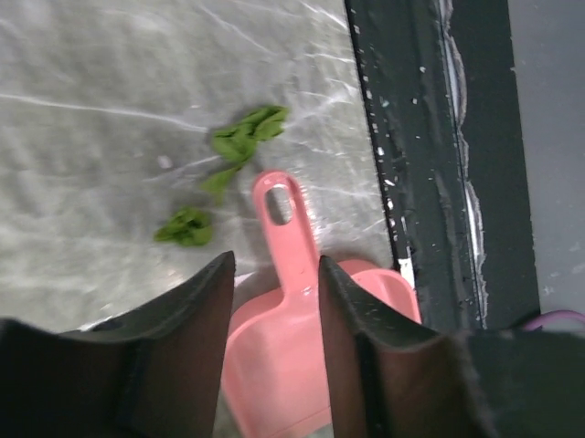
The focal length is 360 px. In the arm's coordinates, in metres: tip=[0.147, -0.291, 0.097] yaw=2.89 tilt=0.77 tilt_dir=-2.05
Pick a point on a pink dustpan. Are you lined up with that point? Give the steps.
Pink dustpan: at (275, 376)
Going straight down, the gripper lands at: (254, 230)
Error right in the image ≈ 0.014 m
Error up in the image ≈ -0.108 m
Image right, in the arm's axes = (cos(yaw), sin(yaw)) = (cos(2.89), sin(2.89)) = (-0.969, 0.249)
Image up, in the arm's axes = (-sin(yaw), cos(yaw)) = (-0.249, -0.969)
Move = error right * image right + error up * image up = 0.014 * (-0.969, 0.249) + (-0.108) * (-0.249, -0.969) = (0.013, 0.108) m
New position = tip + move = (0.147, -0.291) + (0.013, 0.108) = (0.160, -0.183) m
Length of the move = sqrt(0.013^2 + 0.108^2) = 0.109 m
Lined up (within 0.02 m)? 0.109 >= 0.02, so no
